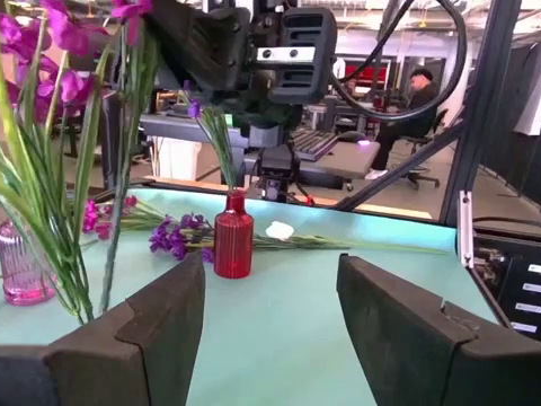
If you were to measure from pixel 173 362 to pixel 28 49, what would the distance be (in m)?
0.179

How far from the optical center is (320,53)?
0.238 m

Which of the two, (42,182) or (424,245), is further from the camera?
(424,245)

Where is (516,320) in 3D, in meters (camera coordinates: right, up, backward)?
(0.487, -0.235, -0.759)

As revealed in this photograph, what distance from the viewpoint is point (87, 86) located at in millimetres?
180

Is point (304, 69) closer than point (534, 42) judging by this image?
Yes

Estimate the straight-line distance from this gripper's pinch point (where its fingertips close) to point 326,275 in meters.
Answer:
0.481

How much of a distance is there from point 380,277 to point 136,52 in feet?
0.602

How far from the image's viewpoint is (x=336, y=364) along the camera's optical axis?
1.303ft

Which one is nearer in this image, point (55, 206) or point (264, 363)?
point (55, 206)

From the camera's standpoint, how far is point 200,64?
23.4 cm

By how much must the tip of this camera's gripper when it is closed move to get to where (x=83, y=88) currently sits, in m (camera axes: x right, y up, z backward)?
(-0.096, 0.078, -0.069)

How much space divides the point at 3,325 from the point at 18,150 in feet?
1.109

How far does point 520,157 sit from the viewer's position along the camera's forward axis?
4.066 m

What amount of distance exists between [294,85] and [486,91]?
561 mm

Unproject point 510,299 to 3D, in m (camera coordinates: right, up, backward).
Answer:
(0.469, -0.190, -0.751)

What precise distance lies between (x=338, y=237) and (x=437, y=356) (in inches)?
25.06

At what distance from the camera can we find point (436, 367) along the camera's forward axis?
6.4 centimetres

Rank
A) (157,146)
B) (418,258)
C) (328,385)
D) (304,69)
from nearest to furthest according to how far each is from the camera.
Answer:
(304,69) → (328,385) → (418,258) → (157,146)

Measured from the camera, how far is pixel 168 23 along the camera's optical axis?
0.212 metres

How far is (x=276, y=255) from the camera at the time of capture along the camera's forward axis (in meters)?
0.622

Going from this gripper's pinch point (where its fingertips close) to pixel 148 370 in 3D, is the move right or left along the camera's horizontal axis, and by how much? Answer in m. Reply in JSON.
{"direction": "left", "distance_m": 0.021}

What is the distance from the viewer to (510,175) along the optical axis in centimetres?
420.5

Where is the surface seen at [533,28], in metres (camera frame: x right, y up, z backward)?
(2.656, 1.766, -3.919)

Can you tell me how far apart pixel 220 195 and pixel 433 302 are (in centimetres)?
79.1

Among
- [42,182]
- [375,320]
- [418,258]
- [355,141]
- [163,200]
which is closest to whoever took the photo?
[375,320]

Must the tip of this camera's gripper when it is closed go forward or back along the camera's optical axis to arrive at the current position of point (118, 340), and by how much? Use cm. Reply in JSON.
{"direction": "back", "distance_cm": 5.3}
